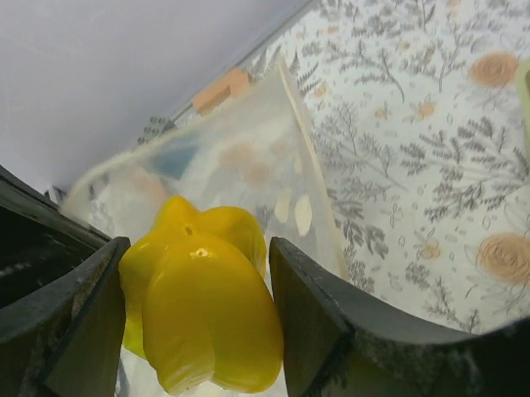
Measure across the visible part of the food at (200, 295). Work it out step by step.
True size ≈ 5.1 cm
Opposite edges: (195, 208), (205, 380)
Size in pixels = √((205 - 195)² + (380 - 208)²) = 172 px
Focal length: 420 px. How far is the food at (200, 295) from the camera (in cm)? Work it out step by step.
Distance from the camera = focal length × true size / size in pixels = 420 × 5.1 / 172 = 12.5 cm
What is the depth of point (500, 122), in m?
0.359
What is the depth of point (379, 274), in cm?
35.1
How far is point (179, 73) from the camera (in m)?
0.634
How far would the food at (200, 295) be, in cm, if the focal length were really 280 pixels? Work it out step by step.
Distance from the camera = focal length × true size / size in pixels = 280 × 5.1 / 172 = 8.3 cm
